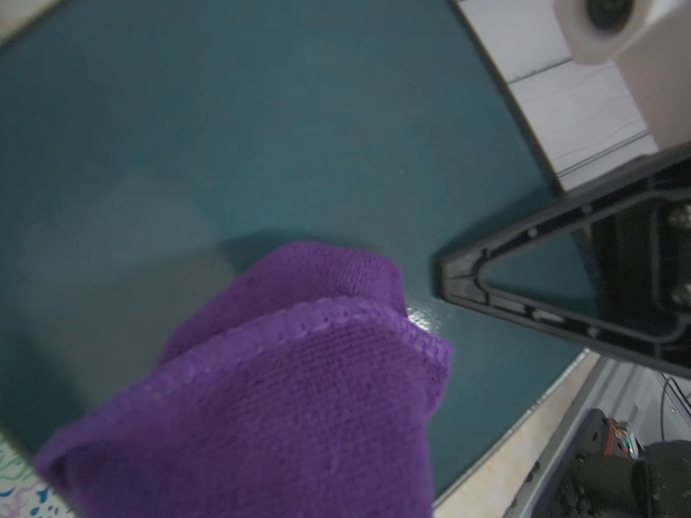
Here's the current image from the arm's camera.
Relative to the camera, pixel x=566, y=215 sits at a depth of 9.4 cm.
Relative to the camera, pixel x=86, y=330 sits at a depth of 7.9 cm.
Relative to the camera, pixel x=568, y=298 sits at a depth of 10.0 cm.
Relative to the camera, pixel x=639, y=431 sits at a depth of 45.4 cm.
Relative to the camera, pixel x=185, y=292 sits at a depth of 8.3 cm.
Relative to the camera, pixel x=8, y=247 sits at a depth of 7.9 cm.
